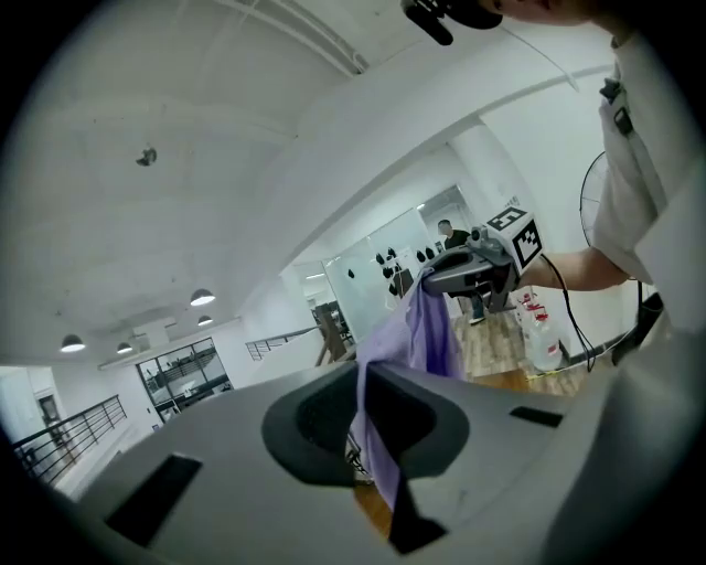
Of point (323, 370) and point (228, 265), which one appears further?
point (228, 265)

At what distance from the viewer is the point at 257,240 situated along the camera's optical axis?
2.715 m

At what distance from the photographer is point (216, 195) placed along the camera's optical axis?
2.065 m

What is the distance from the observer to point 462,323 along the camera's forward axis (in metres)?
2.727

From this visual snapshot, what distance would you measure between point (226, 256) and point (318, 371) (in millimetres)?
4249

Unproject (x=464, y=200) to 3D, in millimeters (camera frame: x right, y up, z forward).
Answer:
(2030, 1502, 2650)

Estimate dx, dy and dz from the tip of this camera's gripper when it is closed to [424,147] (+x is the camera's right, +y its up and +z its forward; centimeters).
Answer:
(54.5, 115.2, 99.9)

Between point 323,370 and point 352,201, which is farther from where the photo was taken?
point 352,201

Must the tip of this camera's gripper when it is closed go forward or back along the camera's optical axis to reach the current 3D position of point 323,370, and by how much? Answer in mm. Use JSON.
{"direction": "back", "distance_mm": 24}

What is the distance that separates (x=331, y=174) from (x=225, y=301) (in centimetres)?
437.4

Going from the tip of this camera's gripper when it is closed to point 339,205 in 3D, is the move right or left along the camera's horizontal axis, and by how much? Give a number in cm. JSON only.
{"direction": "left", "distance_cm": 19.9}

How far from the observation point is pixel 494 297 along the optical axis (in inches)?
8.74

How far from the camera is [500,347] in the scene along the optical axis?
1.592 m

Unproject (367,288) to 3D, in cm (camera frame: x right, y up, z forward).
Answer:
(26.4, -22.1, 412.4)

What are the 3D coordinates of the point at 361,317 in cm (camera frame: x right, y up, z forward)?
(10.3, -97.5, 424.2)

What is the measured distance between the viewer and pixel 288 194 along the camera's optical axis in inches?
80.84

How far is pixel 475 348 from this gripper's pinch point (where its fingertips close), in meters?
2.513

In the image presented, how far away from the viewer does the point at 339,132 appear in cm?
144.8

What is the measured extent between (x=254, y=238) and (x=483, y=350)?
13.255ft

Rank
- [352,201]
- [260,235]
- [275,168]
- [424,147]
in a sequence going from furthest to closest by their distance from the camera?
1. [260,235]
2. [275,168]
3. [352,201]
4. [424,147]

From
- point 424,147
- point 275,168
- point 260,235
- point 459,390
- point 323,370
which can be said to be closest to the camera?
point 459,390

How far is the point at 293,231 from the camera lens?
216.4 centimetres

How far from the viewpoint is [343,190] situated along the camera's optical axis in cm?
159.8

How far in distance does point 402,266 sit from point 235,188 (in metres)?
3.462

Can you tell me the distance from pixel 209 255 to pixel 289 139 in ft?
9.096

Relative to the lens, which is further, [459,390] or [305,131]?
[305,131]

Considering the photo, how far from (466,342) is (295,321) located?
3.072 m
